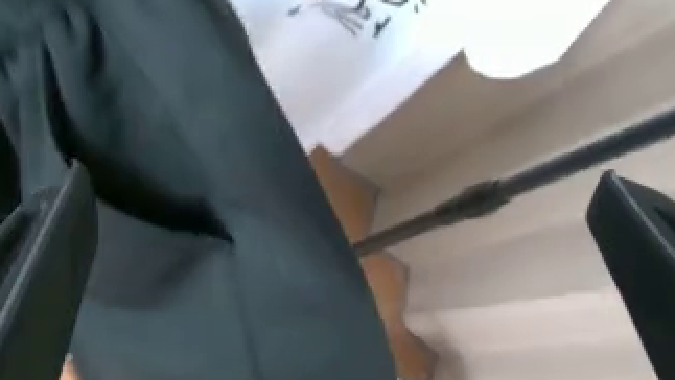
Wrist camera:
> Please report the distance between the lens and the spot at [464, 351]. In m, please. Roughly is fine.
1.5 meters
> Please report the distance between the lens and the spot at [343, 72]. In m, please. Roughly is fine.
0.9 meters
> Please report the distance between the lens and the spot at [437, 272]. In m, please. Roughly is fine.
1.5 meters
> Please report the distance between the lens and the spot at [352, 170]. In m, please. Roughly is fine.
1.6 meters
